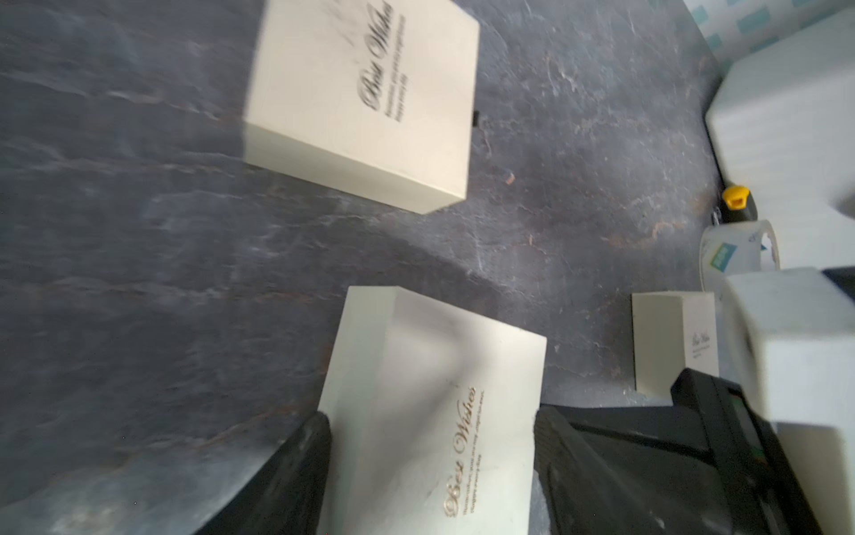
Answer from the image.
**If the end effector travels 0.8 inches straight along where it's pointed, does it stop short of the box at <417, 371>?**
No

